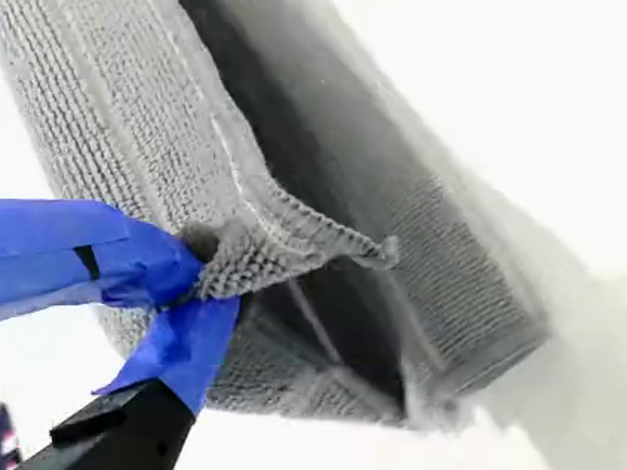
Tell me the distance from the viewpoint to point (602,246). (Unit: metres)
0.140 metres.
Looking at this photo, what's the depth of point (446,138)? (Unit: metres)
0.158 metres.
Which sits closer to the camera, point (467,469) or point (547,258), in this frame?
Point (547,258).
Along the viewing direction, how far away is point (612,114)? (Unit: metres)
0.133 metres.
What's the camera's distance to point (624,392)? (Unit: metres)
0.143 metres.
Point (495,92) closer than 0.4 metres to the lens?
Yep.
